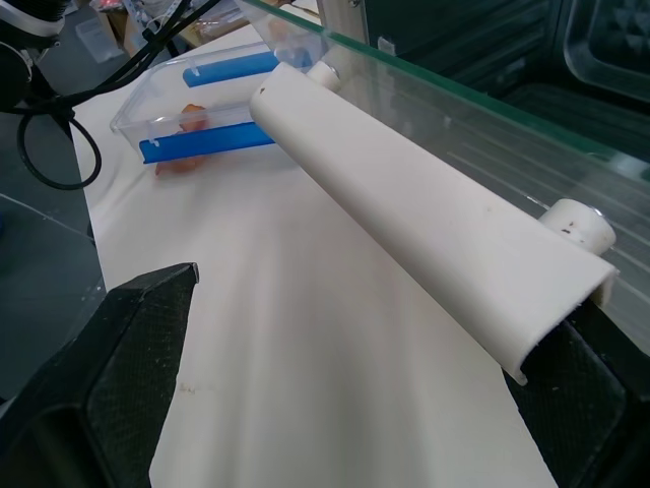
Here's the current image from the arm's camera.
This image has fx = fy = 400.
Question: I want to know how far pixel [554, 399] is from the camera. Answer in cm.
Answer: 6.9

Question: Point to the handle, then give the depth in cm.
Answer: [427, 218], 8.5 centimetres

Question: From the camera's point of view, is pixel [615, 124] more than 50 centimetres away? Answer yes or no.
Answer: No

